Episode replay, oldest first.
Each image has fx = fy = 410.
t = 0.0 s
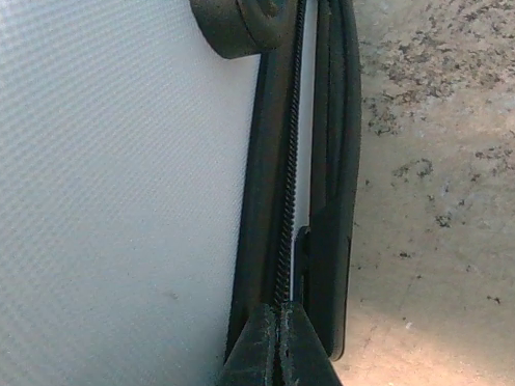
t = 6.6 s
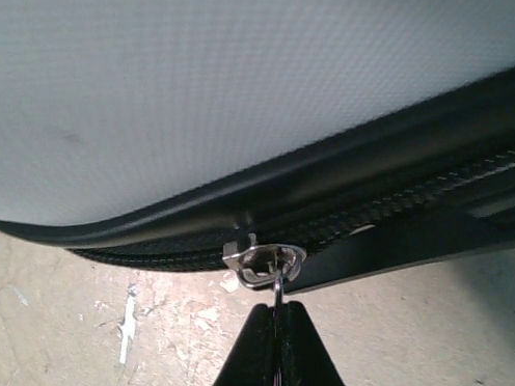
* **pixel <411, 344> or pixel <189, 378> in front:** pixel <411, 344>
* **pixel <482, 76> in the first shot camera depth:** 8.8 inches
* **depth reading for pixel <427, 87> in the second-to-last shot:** 9.1 inches
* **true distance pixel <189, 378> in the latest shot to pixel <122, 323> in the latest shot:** 1.8 inches
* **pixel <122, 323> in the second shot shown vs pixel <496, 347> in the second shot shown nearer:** pixel <496, 347> in the second shot shown
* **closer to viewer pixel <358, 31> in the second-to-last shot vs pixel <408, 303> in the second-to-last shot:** pixel <408, 303> in the second-to-last shot
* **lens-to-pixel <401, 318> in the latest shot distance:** 6.3 inches
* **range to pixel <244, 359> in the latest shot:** 2.7 inches
